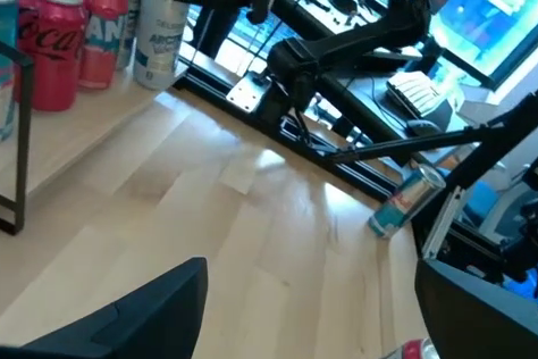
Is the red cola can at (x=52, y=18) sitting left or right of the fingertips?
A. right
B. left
B
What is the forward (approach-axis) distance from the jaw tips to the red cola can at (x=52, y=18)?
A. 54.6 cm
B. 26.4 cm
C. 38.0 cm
B
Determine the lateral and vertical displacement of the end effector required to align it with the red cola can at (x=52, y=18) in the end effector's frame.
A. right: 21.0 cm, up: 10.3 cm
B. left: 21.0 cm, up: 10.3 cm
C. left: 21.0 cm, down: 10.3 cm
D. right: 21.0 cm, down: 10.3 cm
B
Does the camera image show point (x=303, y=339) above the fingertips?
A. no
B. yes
A
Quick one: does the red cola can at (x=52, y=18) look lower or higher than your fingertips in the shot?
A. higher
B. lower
A
